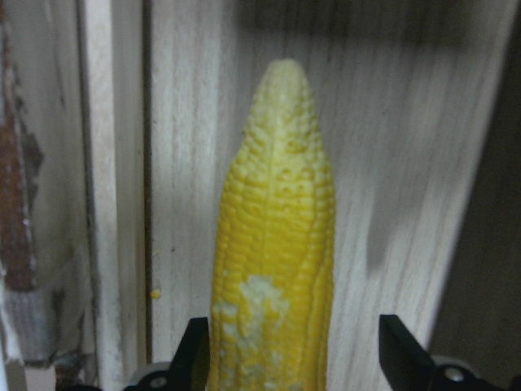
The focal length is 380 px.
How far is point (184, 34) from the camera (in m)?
0.141
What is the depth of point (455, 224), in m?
0.176
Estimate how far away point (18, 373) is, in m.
0.140
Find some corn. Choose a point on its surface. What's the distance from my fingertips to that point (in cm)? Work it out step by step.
Where the fingertips would meet: at (292, 332), depth ≈ 16.0 cm
Corn: at (272, 288), depth ≈ 11.8 cm
Forward = object depth - fingertip depth = 11.8 - 16.0 = -4.2 cm
Right of the fingertips ≈ -0.9 cm
Down from the fingertips ≈ -2.9 cm
Total distance = √(forward² + right² + down²) = √((-4.2)² + (-0.9)² + (-2.9)²) = 5.2 cm
